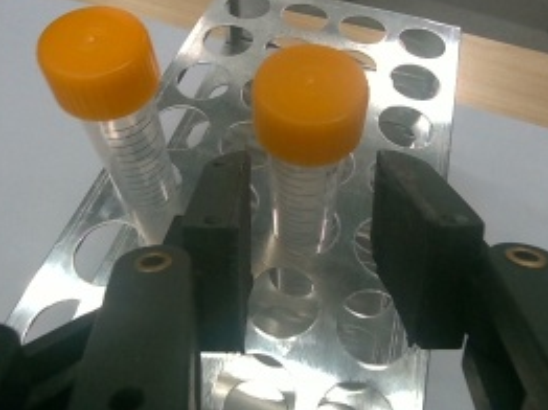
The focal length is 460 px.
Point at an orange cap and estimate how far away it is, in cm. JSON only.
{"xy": [97, 59], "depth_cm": 8.3}
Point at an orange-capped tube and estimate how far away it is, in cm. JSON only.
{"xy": [308, 84], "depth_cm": 8.0}
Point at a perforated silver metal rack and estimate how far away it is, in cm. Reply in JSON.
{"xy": [325, 383], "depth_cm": 10.4}
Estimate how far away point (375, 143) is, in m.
0.14
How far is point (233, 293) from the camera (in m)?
0.08
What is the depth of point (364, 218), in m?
0.13
